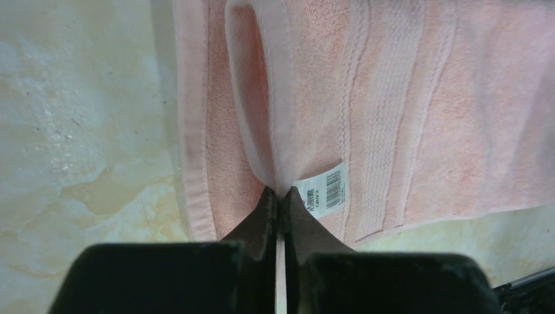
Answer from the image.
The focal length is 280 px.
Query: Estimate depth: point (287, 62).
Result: 5.8 inches
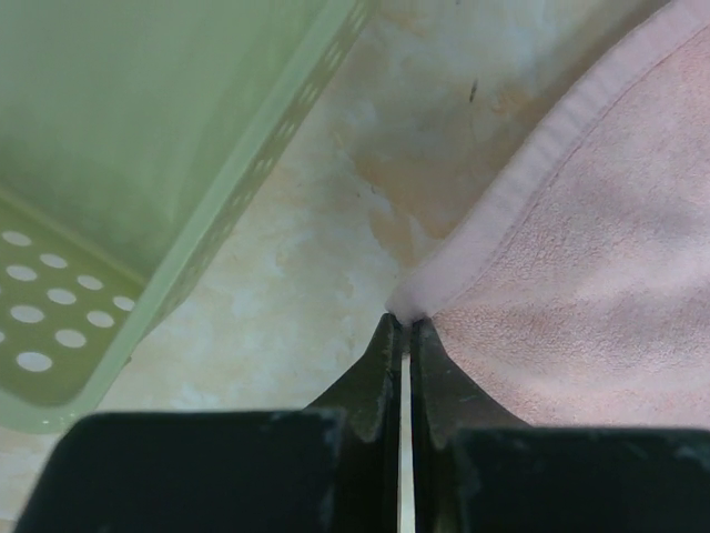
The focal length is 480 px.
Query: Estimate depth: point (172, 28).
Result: 7.5 inches
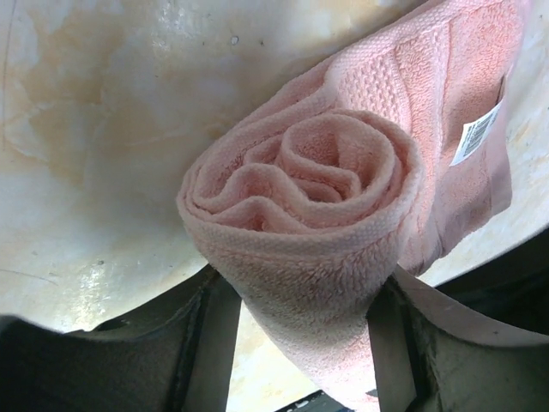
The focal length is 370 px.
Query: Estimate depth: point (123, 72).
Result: 3.9 inches
